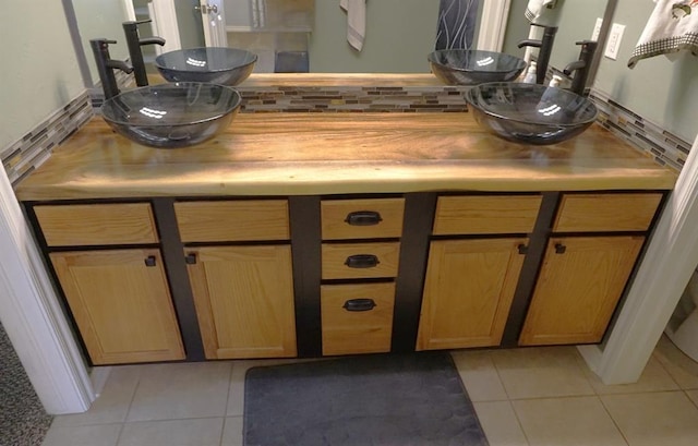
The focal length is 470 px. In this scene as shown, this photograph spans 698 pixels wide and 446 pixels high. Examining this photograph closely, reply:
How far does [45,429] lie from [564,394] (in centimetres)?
176

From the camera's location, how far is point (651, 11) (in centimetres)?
140

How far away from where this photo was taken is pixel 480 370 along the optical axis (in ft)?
5.73

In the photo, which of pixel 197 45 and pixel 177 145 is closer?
pixel 177 145

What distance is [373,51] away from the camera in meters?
1.65

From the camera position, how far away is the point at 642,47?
1.31m

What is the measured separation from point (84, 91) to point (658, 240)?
1880mm

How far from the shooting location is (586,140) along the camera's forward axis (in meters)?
1.55

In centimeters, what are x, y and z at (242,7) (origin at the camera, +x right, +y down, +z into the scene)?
(-35, -72, 155)

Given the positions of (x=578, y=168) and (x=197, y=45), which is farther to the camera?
(x=197, y=45)

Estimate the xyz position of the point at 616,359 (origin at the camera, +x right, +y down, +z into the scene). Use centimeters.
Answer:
(94, 48, 164)

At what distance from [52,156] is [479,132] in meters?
1.32

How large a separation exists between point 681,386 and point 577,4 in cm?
144

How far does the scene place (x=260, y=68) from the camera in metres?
1.67

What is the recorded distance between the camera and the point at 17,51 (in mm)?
1225

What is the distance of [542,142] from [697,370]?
3.86 ft

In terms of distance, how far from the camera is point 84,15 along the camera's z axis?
4.83 ft

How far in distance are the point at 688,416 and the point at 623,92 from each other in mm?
1142

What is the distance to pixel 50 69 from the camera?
4.51 ft

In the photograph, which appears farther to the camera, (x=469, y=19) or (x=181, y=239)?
(x=469, y=19)

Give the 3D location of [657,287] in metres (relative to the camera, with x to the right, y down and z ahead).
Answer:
(0.96, 0.20, 1.45)
